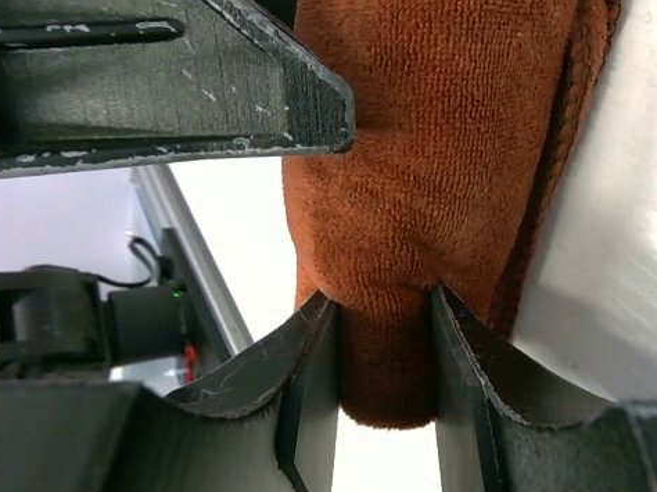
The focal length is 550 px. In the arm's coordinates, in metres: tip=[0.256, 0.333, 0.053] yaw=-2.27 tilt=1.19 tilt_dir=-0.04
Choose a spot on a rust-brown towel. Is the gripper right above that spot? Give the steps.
Rust-brown towel: at (460, 4)
Going straight down, the gripper lands at: (505, 281)
Offset right in the picture ≈ 0.039 m, after correcting for the viewing angle (in raw pixels, the point is left of the landing spot)
Offset up in the picture ≈ 0.065 m
Picture right, in the arm's axes = (cos(yaw), sin(yaw)) = (cos(-2.27), sin(-2.27)) = (-0.644, -0.765)
Picture up, in the arm's axes = (-sin(yaw), cos(yaw)) = (0.765, -0.644)
Move = offset right × picture right + offset up × picture up = 0.039 × (-0.644, -0.765) + 0.065 × (0.765, -0.644) = (0.025, -0.072) m
Target = tip + move = (0.256, 0.333) + (0.025, -0.072) = (0.281, 0.261) m
Distance to move = √(0.025² + (-0.072)²) = 0.076 m
Lined up (within 0.02 m)? 0.076 ≥ 0.02, so no
